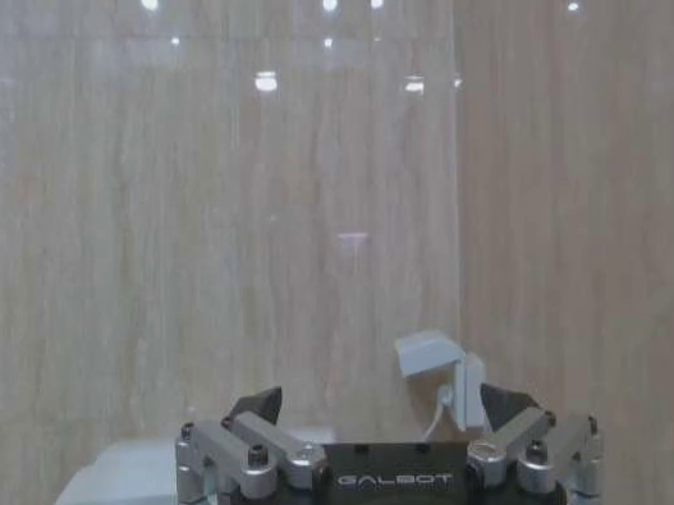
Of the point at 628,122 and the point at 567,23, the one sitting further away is the point at 567,23.
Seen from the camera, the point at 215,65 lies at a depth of 0.866 m.
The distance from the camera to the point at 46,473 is 0.802 m.
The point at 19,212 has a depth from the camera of 0.849 m.
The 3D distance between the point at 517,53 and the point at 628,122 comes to 0.263 m.
